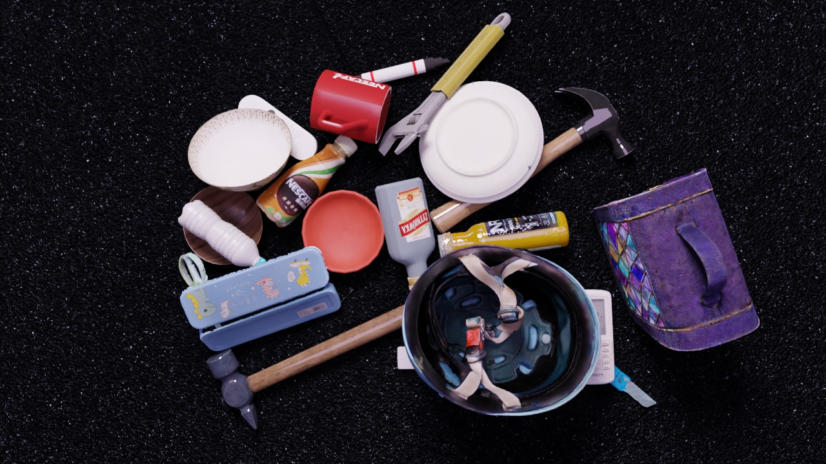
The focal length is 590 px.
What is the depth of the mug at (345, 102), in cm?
83.7
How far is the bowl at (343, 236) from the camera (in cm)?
88.5
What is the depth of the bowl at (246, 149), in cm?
85.7
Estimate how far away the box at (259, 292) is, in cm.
85.7
